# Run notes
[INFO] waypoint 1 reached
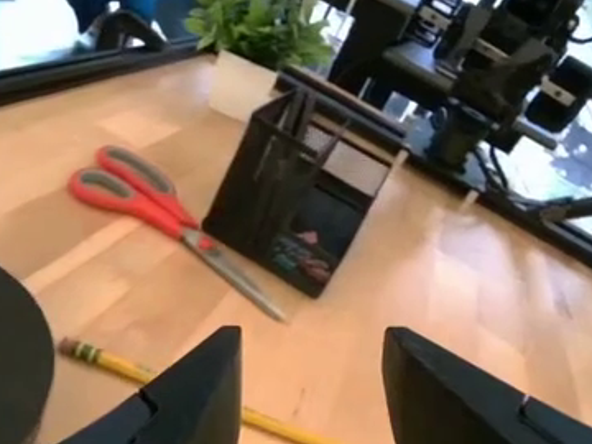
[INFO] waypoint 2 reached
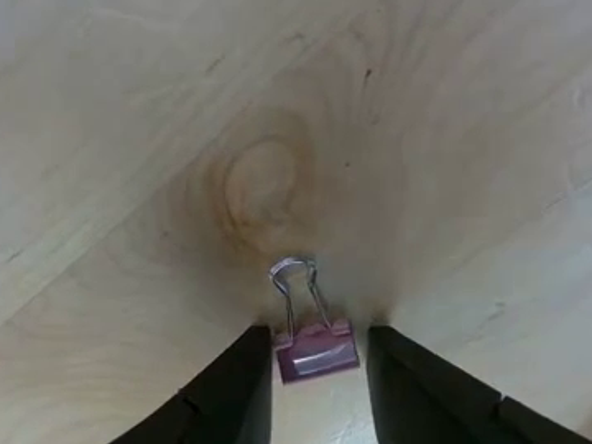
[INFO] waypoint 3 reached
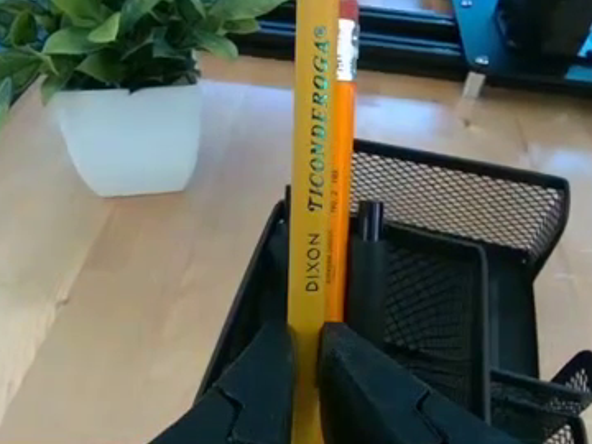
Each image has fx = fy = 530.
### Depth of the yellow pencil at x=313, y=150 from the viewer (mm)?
99 mm

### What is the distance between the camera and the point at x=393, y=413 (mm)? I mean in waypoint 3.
67 mm

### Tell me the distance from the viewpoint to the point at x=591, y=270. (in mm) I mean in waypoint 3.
280 mm

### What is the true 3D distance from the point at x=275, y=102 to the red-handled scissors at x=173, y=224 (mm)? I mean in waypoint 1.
118 mm

